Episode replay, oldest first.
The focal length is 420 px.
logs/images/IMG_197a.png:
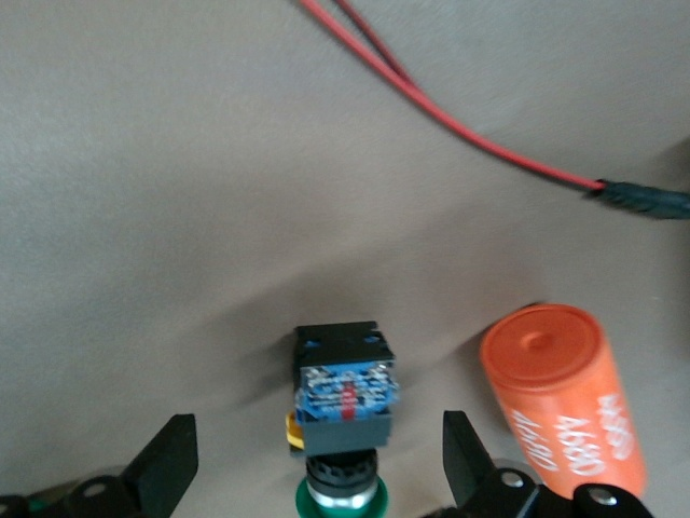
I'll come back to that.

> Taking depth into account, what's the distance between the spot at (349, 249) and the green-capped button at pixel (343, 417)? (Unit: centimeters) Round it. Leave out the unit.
6
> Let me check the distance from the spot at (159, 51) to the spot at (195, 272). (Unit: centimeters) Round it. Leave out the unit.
7
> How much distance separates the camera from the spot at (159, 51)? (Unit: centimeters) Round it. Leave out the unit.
12
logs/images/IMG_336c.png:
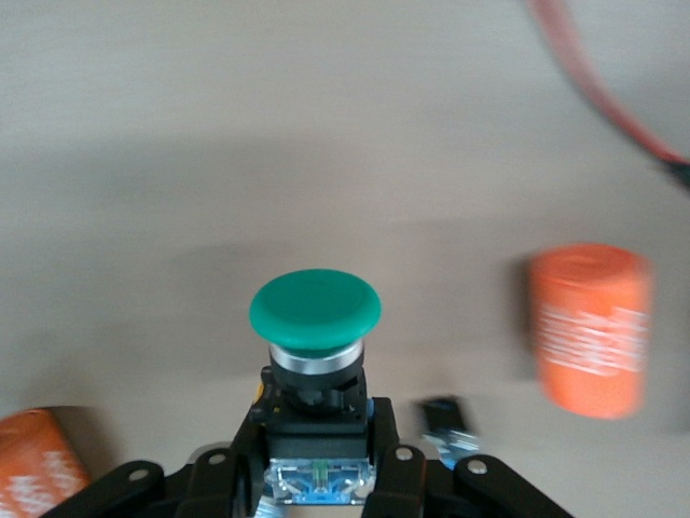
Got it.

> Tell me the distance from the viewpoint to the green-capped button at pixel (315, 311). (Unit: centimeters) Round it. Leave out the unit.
12
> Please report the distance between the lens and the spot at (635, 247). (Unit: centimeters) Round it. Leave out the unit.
23
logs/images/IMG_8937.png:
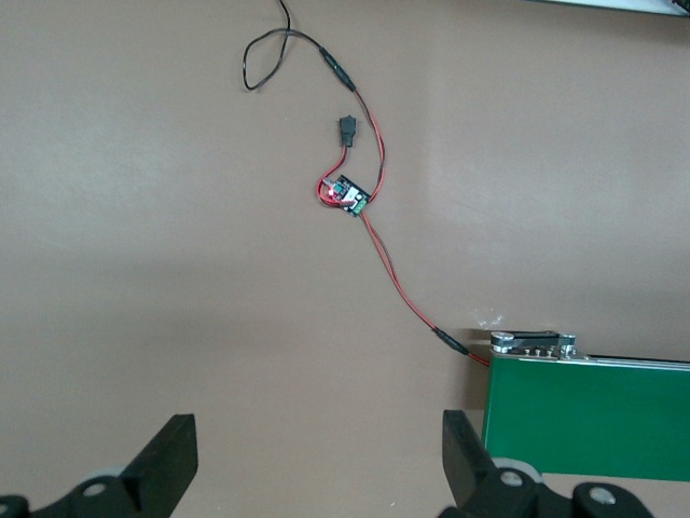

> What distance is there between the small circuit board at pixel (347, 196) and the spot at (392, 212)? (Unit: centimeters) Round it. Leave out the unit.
7
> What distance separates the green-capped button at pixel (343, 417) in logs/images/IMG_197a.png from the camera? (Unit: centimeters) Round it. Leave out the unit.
15
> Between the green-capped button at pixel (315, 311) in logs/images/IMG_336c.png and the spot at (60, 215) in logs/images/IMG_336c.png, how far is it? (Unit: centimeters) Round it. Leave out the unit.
17
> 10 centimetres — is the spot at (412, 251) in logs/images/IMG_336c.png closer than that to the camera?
No.
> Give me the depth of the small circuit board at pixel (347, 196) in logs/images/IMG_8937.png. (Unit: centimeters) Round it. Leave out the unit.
55
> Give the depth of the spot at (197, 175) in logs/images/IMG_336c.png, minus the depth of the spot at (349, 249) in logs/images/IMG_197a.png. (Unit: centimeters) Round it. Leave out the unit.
5
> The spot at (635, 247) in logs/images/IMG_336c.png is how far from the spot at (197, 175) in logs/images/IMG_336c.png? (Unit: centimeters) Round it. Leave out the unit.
23
